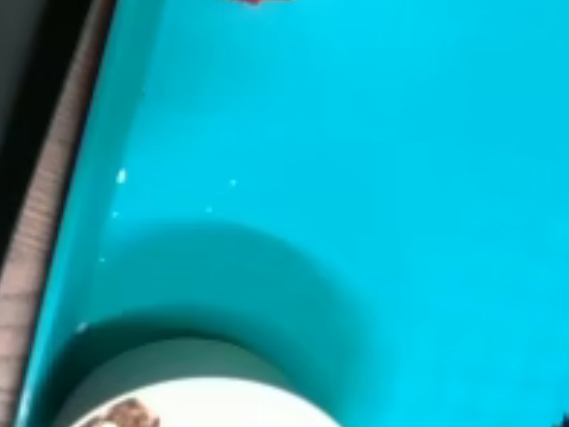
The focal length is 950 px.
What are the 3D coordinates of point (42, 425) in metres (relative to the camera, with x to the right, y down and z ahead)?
(-0.090, 0.079, 0.350)

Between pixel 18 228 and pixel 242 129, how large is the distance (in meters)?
0.085

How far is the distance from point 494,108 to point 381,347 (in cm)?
9.8

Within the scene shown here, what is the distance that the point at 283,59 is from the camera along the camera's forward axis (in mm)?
317

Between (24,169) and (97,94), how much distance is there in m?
0.036

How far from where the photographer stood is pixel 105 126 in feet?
1.015

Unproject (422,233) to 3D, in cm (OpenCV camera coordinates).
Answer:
(4.7, 0.6, 35.7)

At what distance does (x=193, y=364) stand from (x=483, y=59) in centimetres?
14.3

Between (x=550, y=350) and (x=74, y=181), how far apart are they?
19.5 centimetres

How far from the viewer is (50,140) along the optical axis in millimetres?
311

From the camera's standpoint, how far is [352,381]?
0.375 metres

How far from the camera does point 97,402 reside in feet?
1.043

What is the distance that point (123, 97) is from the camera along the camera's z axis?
0.309m

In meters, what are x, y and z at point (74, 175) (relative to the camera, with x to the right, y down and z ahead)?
(-0.071, -0.012, 0.311)

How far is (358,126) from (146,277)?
91mm

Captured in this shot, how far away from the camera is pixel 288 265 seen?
34.9 centimetres

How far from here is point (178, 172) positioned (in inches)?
12.79

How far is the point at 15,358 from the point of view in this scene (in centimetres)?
34.1
